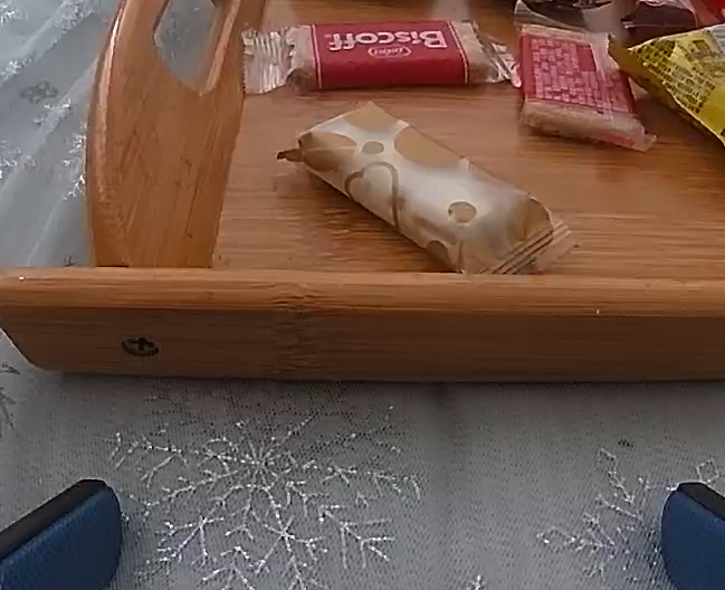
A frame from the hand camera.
Give me the depth of the spot at pixel (547, 390). Report lengths in cm.

17.4 cm

Give me the depth of the spot at pixel (513, 502). Report lengths in cm.

15.3 cm

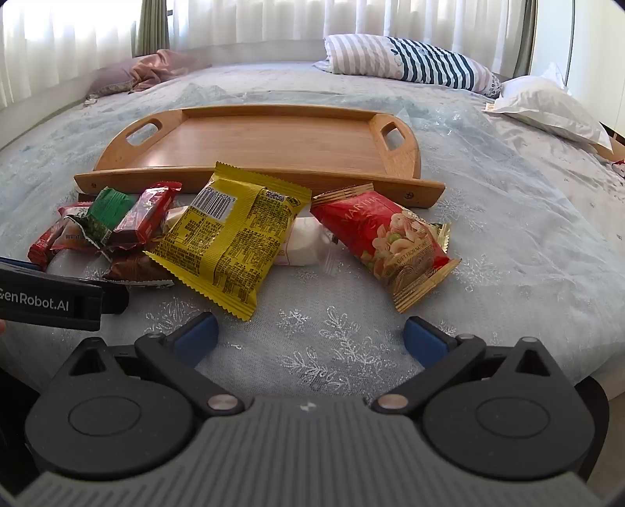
Give me the depth of the spot at pixel (402, 116). Report lengths in cm.

46.5 cm

Give me the depth of the spot at pixel (444, 73). Report lengths in cm.

107.3 cm

